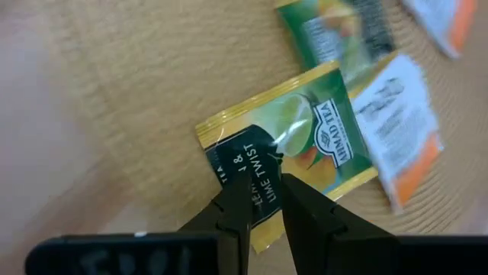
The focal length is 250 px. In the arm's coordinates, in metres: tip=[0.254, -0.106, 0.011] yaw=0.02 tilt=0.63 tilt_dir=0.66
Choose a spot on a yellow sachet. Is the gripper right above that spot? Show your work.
Yellow sachet: pixel (286, 145)
Going straight down, the gripper lands at: (265, 182)
Error right in the image ≈ 0.011 m
Error up in the image ≈ 0.017 m
Image right, in the arm's axes = (cos(yaw), sin(yaw)) = (cos(0.02), sin(0.02)) = (1.000, 0.020)
Image up, in the arm's axes = (-sin(yaw), cos(yaw)) = (-0.020, 1.000)
Move = error right × image right + error up × image up = 0.011 × (1.000, 0.020) + 0.017 × (-0.020, 1.000) = (0.011, 0.017) m
New position = tip + move = (0.254, -0.106) + (0.011, 0.017) = (0.265, -0.089) m
Length of the move = √(0.011² + 0.017²) = 0.02025 m
Lined up (within 0.02 m)? 0.02025 ≥ 0.02, so no
